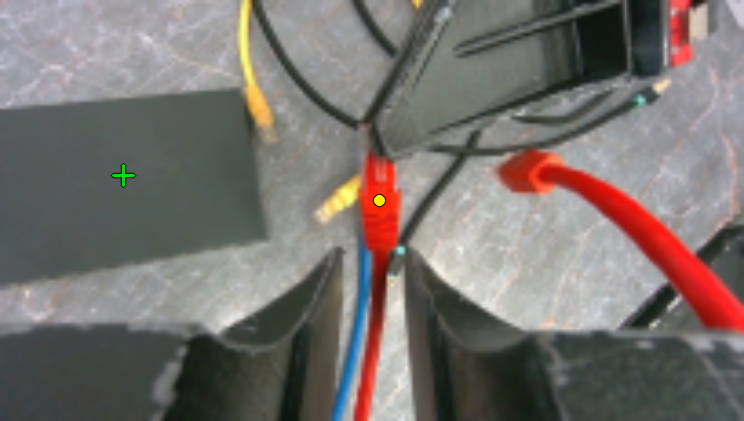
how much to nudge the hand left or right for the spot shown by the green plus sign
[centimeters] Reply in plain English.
Centering the tool tip on the spot shown by the green plus sign calls for a sideways translation of 14.7 cm left.
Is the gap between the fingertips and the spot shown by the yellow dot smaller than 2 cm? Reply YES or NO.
NO
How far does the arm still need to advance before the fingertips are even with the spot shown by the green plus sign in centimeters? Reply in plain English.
The forward distance from the fingertips along the gripper's pointing direction to the spot shown by the green plus sign is 7.6 cm.
